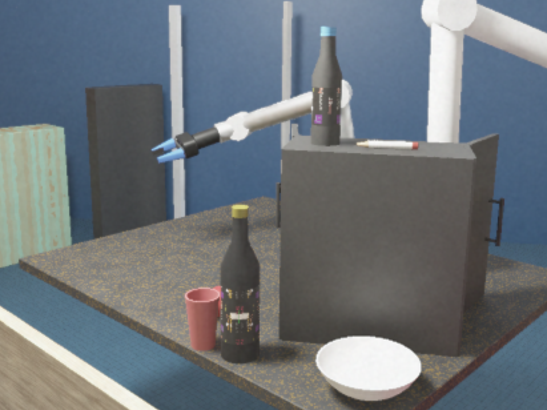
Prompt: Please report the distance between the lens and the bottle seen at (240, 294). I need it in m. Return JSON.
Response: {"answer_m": 1.19}

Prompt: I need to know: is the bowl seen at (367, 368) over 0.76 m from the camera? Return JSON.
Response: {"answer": true}

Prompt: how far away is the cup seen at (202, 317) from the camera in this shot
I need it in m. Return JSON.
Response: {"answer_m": 1.25}

